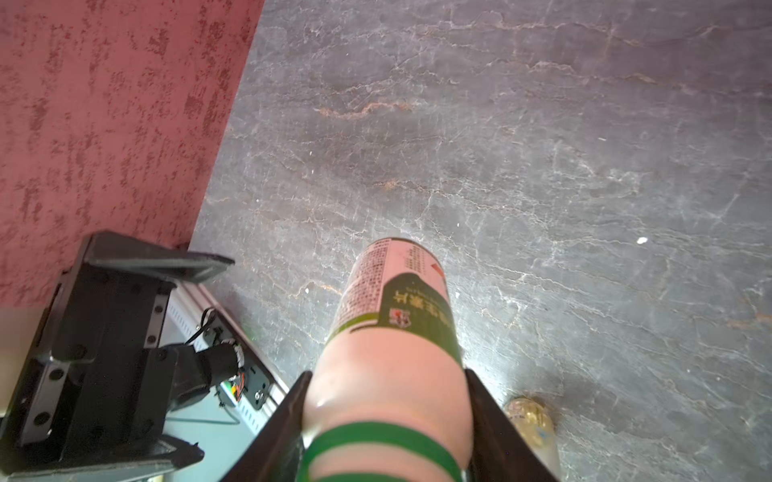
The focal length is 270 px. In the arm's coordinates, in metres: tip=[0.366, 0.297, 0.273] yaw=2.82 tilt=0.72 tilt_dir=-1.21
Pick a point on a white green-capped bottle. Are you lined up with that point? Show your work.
White green-capped bottle: at (397, 325)
Spot straight below the gripper: (378, 389)
Gap right in the image ≈ 0.012 m
Gap up in the image ≈ 0.024 m
Image right, in the arm's axes = (cos(yaw), sin(yaw)) = (cos(2.82), sin(2.82)) = (-0.949, 0.316)
Image up, in the arm's axes = (-sin(yaw), cos(yaw)) = (-0.316, -0.949)
Move = gap right × image right + gap up × image up = 0.012 × (-0.949, 0.316) + 0.024 × (-0.316, -0.949) = (-0.019, -0.019) m
Goal = tip + move = (0.366, 0.297) + (-0.019, -0.019) = (0.347, 0.278) m
Length of the move = √((-0.019)² + (-0.019)²) = 0.027 m
Lined up (within 0.02 m)? 0.027 ≥ 0.02, so no
